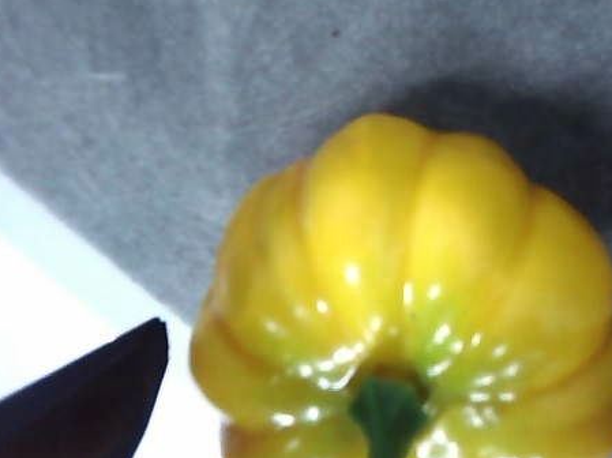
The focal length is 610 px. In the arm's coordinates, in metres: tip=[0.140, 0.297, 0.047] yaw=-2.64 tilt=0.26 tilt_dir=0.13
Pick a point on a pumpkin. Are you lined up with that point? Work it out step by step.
Pumpkin: pixel (417, 315)
Where the gripper would land: (398, 336)
Gap right in the picture ≈ 0.008 m
Gap up in the picture ≈ 0.019 m
Picture right, in the arm's axes = (cos(yaw), sin(yaw)) = (cos(-2.64), sin(-2.64)) = (-0.877, -0.481)
Picture up, in the arm's axes = (-sin(yaw), cos(yaw)) = (0.481, -0.877)
Move = gap right × picture right + gap up × picture up = 0.008 × (-0.877, -0.481) + 0.019 × (0.481, -0.877) = (0.002, -0.021) m
Goal = tip + move = (0.140, 0.297) + (0.002, -0.021) = (0.142, 0.276) m
Length of the move = √(0.002² + (-0.021)²) = 0.021 m
Lined up (within 0.02 m)? 0.021 ≥ 0.02, so no
